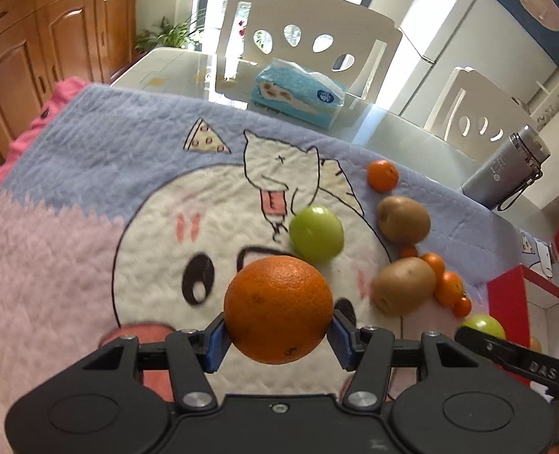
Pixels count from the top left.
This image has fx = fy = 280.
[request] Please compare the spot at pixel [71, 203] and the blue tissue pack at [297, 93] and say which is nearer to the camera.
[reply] The spot at pixel [71, 203].
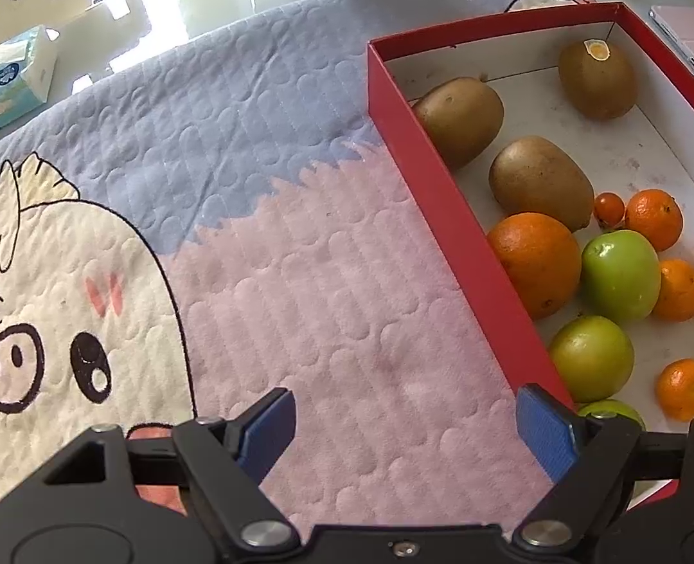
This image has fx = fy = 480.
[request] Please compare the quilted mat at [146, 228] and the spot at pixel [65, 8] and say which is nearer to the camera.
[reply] The quilted mat at [146, 228].
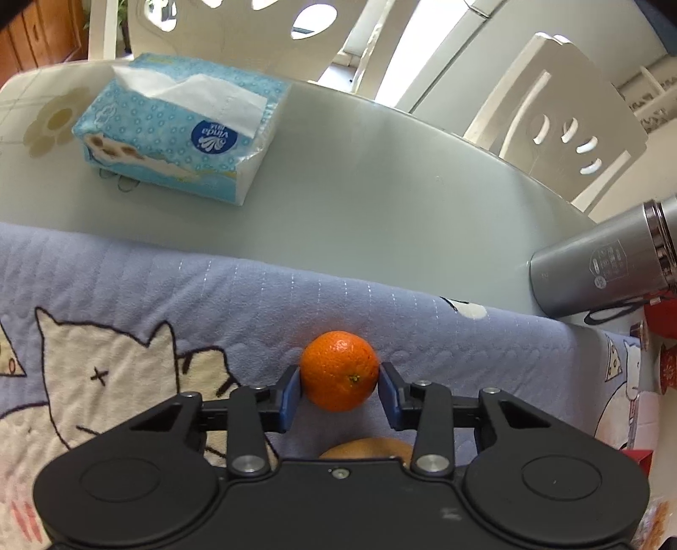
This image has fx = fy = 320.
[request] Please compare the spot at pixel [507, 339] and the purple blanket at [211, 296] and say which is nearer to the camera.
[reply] The purple blanket at [211, 296].
